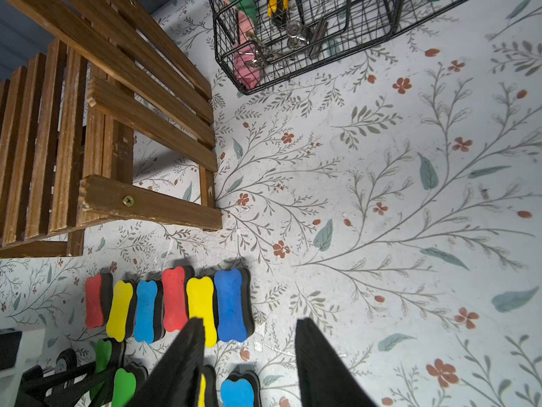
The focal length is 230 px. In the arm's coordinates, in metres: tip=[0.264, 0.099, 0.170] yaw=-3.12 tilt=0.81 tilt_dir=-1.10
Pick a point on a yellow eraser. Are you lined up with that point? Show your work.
Yellow eraser: at (199, 289)
Spot straight below the gripper: (316, 289)
Offset right in the picture ≈ -0.134 m
Offset up in the picture ≈ -0.005 m
Picture right, in the arm's axes = (cos(yaw), sin(yaw)) = (cos(-3.12), sin(-3.12)) = (-1.000, -0.022)
Picture up, in the arm's axes = (-sin(yaw), cos(yaw)) = (0.022, -1.000)
Move = offset right × picture right + offset up × picture up = -0.134 × (-1.000, -0.022) + (-0.005) × (0.022, -1.000) = (0.134, 0.008) m
Goal = tip + move = (0.264, 0.099) + (0.134, 0.008) = (0.398, 0.107) m
Distance to move = √(0.134² + 0.008²) = 0.134 m
Lined up (within 0.02 m)? 0.134 ≥ 0.02, so no
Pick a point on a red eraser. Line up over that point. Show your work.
Red eraser: at (177, 276)
Spot straight below the gripper: (316, 289)
Offset right in the picture ≈ -0.170 m
Offset up in the picture ≈ 0.008 m
Picture right, in the arm's axes = (cos(yaw), sin(yaw)) = (cos(-3.12), sin(-3.12)) = (-1.000, -0.022)
Picture up, in the arm's axes = (-sin(yaw), cos(yaw)) = (0.022, -1.000)
Move = offset right × picture right + offset up × picture up = -0.170 × (-1.000, -0.022) + 0.008 × (0.022, -1.000) = (0.170, -0.004) m
Goal = tip + move = (0.264, 0.099) + (0.170, -0.004) = (0.434, 0.095) m
Distance to move = √(0.170² + (-0.004)²) = 0.170 m
Lined up already (within 0.02 m)? 0.170 ≥ 0.02, so no
